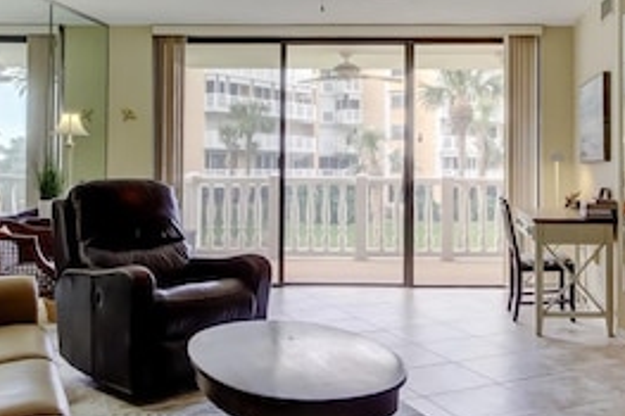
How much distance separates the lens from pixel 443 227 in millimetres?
7166

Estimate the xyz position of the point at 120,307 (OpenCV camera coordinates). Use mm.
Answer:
(-862, 444, 3510)

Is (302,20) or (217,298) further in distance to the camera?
(302,20)

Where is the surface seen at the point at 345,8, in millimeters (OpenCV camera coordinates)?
(277, -1573, 5439)

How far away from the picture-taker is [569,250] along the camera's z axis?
5695mm

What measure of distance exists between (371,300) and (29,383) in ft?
12.2

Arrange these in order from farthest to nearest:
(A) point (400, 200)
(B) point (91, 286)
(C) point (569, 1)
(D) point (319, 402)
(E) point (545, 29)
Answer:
(A) point (400, 200) → (E) point (545, 29) → (C) point (569, 1) → (B) point (91, 286) → (D) point (319, 402)

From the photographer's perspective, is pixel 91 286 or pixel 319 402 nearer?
pixel 319 402

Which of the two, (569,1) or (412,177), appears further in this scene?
(412,177)

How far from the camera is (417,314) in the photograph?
5.26 metres

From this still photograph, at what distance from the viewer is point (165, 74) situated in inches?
260

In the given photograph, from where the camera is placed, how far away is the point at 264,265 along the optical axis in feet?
13.2

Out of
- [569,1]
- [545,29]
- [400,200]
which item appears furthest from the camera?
[400,200]

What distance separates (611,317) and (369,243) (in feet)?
9.96

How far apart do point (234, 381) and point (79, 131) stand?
453 cm

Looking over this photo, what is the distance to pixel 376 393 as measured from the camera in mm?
2151

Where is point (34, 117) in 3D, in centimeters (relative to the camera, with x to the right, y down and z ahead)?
(-207, -71, 570)

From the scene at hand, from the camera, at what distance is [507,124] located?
19.9 feet

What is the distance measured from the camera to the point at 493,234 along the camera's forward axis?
7.04m

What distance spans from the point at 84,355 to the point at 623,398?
263 cm

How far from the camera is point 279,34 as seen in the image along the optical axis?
20.8ft

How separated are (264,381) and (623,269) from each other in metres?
3.10

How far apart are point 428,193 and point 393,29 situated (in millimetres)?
1825
